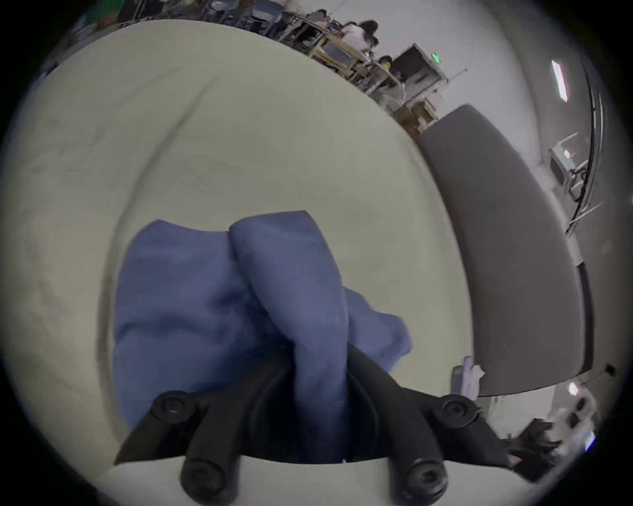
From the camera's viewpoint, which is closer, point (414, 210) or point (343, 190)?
point (343, 190)

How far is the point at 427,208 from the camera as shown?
0.464 m

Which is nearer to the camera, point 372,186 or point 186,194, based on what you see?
point 186,194

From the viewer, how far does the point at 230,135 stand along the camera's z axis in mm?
187

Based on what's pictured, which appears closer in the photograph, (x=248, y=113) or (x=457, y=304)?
(x=248, y=113)

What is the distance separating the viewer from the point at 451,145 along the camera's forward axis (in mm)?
738

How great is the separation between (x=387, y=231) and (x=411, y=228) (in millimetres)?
98

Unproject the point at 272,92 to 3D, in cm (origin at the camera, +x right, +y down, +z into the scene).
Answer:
(-8.9, -32.4, 27.5)

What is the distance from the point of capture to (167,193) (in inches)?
5.06

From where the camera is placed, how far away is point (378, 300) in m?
0.221

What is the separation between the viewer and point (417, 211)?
0.404 meters

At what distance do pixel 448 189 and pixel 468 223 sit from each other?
0.728ft

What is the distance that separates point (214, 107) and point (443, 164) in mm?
1054

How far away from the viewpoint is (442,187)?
77.3 cm

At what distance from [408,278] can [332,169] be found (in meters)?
0.210

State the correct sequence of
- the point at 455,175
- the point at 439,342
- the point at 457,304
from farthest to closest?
the point at 455,175 > the point at 457,304 > the point at 439,342

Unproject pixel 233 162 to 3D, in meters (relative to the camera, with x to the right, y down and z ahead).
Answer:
(-0.091, -0.101, 0.178)

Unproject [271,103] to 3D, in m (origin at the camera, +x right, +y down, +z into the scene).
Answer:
(-0.081, -0.268, 0.256)

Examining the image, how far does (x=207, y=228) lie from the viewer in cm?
14.2

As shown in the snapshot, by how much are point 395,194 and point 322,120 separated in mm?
220

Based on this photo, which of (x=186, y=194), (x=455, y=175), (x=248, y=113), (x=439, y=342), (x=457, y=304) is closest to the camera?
(x=186, y=194)

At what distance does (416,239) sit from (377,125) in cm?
47.1

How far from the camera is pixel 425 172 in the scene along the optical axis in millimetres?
660
